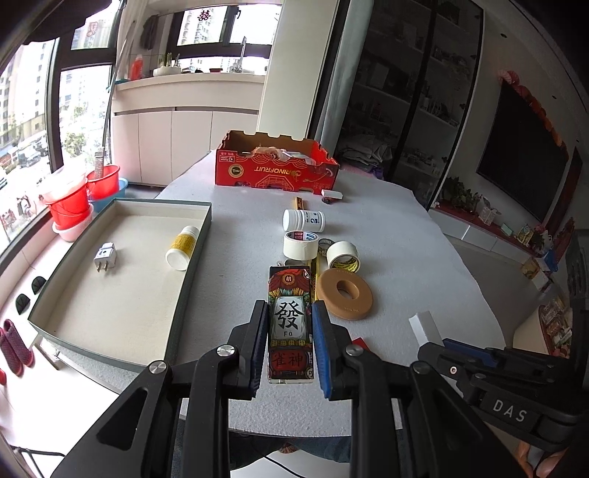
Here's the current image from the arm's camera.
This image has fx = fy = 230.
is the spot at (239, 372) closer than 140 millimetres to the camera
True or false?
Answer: true
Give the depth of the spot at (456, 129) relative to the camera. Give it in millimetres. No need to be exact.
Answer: 1148
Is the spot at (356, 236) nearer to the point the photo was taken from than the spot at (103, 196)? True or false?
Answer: true
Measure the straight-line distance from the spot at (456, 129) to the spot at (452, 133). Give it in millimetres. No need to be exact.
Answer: 53
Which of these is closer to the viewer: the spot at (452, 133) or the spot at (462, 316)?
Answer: spot at (462, 316)
